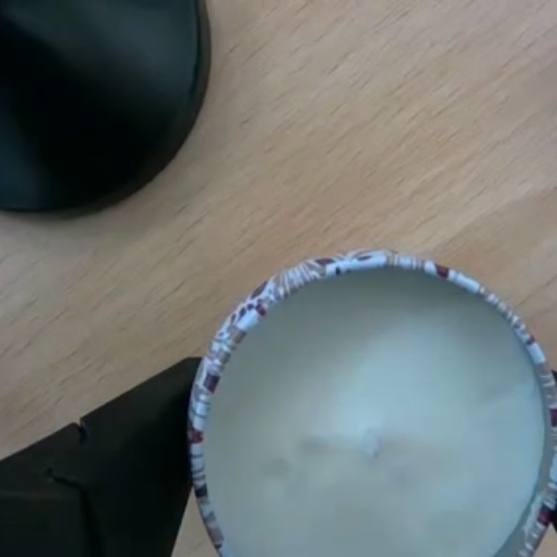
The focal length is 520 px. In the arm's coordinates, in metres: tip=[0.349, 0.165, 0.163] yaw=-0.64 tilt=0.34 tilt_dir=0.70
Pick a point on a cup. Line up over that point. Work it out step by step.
Cup: at (377, 414)
Spot straight below the gripper: (360, 381)
Offset right in the image ≈ -0.001 m
Offset up in the image ≈ -0.001 m
Image right, in the arm's axes = (cos(yaw), sin(yaw)) = (cos(-0.64), sin(-0.64)) = (0.802, -0.597)
Image up, in the arm's axes = (-sin(yaw), cos(yaw)) = (0.597, 0.802)
Move = offset right · image right + offset up · image up = -0.001 · (0.802, -0.597) + (-0.001) · (0.597, 0.802) = (-0.001, 0.000) m
New position = tip + move = (0.349, 0.165) + (-0.001, 0.000) = (0.348, 0.165) m
Distance to move = √((-0.001)² + 0.000²) = 0.001 m
Lined up before the move (within 0.02 m)? 0.001 < 0.02, so yes
